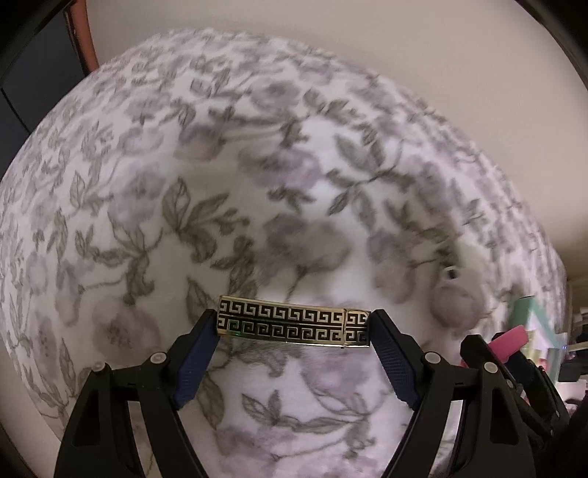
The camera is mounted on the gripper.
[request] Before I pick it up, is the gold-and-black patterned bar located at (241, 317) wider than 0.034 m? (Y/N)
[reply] N
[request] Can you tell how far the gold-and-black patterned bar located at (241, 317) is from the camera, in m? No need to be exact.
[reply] 0.11 m
